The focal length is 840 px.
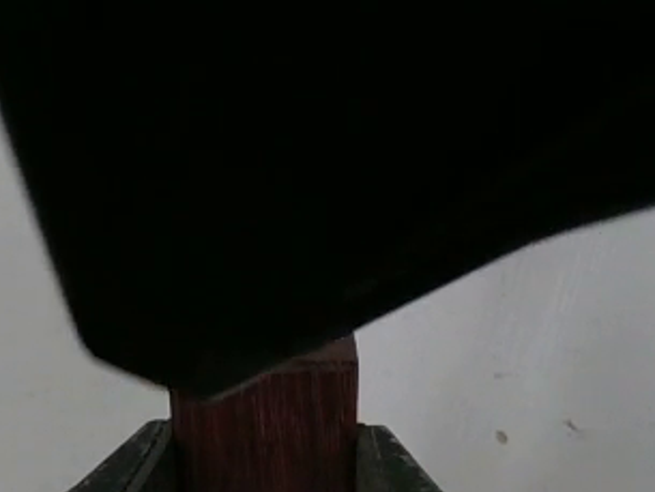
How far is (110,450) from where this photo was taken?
0.356 m

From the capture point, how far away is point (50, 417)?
36.2cm

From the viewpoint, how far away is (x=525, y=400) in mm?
329

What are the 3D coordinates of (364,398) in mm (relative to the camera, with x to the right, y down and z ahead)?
(15, 63, 340)

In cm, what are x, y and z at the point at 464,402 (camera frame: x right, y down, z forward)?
(5.5, 6.3, 33.3)

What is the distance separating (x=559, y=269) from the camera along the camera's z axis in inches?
13.03

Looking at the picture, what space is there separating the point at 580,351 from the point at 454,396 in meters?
0.052

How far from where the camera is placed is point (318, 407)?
0.133 meters

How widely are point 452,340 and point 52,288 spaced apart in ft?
0.571

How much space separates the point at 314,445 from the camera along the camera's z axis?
0.135 m

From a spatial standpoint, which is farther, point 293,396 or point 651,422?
point 651,422

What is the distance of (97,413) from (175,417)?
0.242 meters

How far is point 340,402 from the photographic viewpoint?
0.134 meters

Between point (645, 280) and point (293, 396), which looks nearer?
point (293, 396)

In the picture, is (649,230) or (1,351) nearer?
(649,230)

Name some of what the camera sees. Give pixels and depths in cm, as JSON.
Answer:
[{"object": "dark brown cube", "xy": [267, 443], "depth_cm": 13.4}]

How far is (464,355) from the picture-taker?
1.097 feet
